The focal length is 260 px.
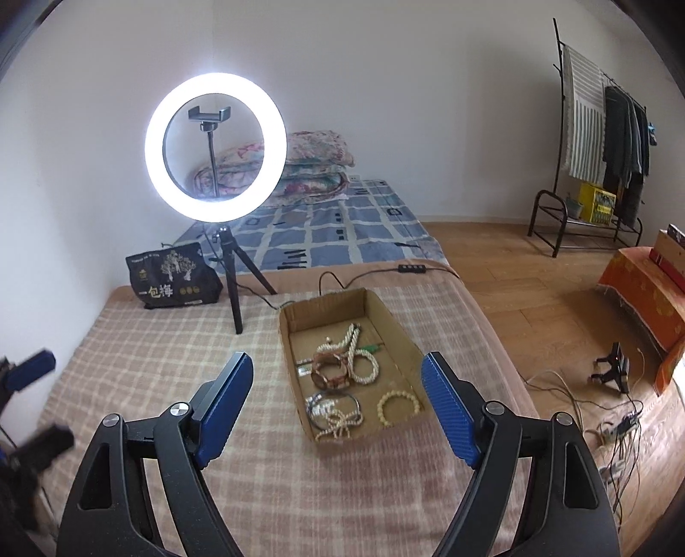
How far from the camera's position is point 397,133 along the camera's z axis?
4.572 ft

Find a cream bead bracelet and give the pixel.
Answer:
(398, 407)

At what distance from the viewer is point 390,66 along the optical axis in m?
1.14

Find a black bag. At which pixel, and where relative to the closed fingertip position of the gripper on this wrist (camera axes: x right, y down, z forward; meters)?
(174, 277), offset (-0.377, -0.055, 0.396)

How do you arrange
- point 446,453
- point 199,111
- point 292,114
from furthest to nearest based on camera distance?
point 292,114 → point 199,111 → point 446,453

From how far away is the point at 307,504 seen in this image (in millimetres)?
229

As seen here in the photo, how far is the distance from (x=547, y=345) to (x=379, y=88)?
1.58m

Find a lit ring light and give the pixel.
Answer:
(215, 147)

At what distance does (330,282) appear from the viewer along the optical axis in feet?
1.99

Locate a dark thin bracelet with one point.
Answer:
[332,403]

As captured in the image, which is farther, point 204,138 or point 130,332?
point 204,138

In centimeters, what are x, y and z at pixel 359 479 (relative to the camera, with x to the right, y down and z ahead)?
(2.7, 23.6, 25.6)

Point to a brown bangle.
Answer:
(330, 374)

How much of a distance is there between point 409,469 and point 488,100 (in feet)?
6.36

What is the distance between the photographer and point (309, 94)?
4.095 feet

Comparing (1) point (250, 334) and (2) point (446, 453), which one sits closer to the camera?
(2) point (446, 453)

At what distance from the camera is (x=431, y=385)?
101mm

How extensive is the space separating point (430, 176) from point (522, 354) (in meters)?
1.25

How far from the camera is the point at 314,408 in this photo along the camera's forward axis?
0.34m

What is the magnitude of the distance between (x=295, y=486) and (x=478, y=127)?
1933 mm

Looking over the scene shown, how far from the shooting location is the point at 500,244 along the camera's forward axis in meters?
1.43

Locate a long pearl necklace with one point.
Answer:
(358, 358)

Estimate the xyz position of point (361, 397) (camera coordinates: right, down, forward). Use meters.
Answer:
(0.035, 0.160, 0.350)
